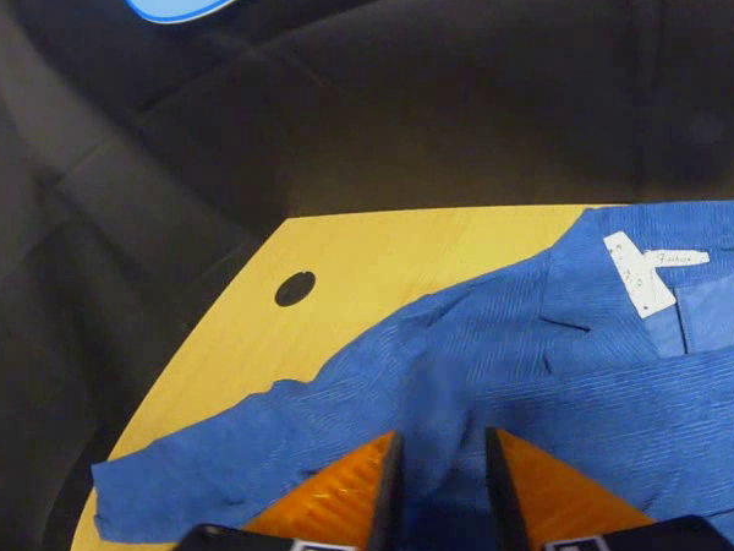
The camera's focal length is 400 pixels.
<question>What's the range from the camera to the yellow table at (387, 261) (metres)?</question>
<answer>Approximately 0.393 metres.</answer>
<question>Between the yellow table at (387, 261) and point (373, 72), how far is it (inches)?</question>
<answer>Approximately 8.1 inches.</answer>
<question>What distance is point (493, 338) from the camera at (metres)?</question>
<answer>Approximately 0.260 metres.</answer>
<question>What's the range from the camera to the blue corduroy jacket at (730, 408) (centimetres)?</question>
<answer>Approximately 13.7 centimetres.</answer>
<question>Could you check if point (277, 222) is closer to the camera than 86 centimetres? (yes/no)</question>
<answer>Yes.</answer>
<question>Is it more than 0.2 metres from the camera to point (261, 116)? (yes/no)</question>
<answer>Yes.</answer>
